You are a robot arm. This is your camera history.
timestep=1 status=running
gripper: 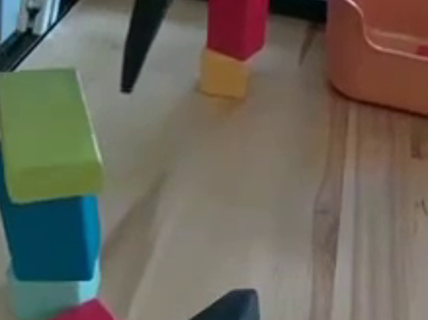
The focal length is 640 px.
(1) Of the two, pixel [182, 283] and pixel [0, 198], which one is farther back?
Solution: Pixel [182, 283].
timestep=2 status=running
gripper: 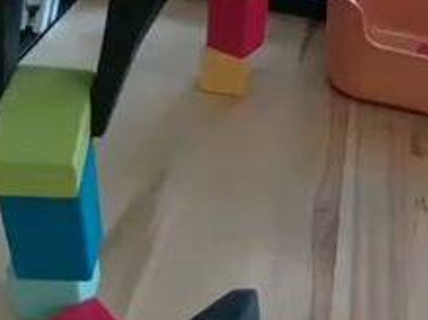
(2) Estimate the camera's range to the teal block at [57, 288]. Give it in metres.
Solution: 0.281 metres.
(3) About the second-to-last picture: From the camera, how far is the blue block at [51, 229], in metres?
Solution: 0.258 metres.
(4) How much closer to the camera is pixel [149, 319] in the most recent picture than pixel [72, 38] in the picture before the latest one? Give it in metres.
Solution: 0.208 metres.
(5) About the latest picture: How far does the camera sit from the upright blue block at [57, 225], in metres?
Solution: 0.256 metres.
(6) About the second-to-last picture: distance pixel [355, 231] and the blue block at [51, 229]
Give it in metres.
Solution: 0.170 metres.
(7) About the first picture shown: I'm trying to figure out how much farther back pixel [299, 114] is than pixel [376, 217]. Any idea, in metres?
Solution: 0.082 metres.
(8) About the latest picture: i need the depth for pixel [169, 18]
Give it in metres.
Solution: 0.543 metres.
